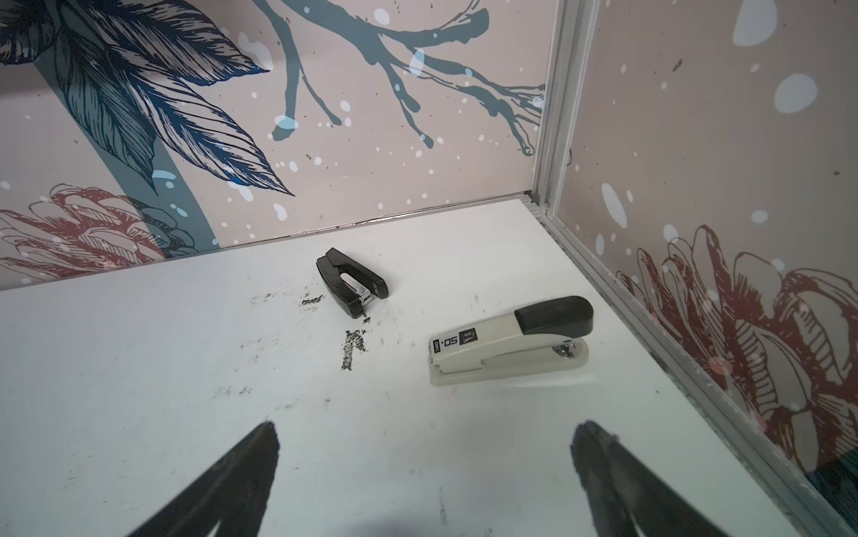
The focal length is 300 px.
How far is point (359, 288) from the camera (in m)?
0.348
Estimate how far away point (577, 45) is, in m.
0.400
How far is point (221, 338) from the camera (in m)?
0.340
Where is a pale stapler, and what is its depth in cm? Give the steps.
Pixel: (528, 342)
Endpoints: (429, 353), (592, 329)
Size in pixels = √((592 - 429)² + (353 - 329)²) = 165 px
Actual size ≈ 14.1 cm
Depth = focal length · actual size / size in pixels = 300 · 14.1 / 165 = 25.6 cm
